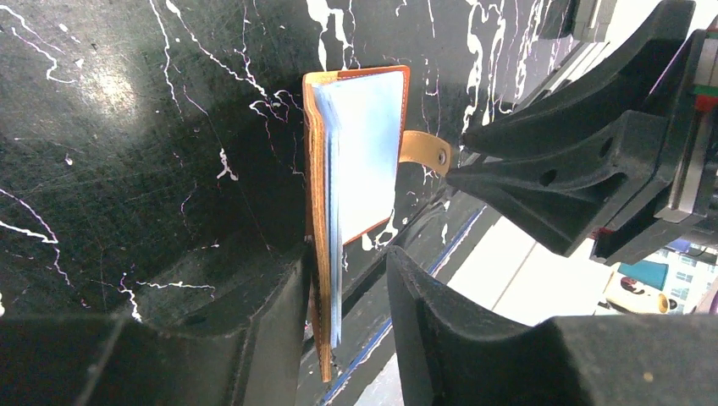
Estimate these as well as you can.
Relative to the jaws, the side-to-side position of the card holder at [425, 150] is 4.9 cm to the right.
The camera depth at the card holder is 23.4 cm.
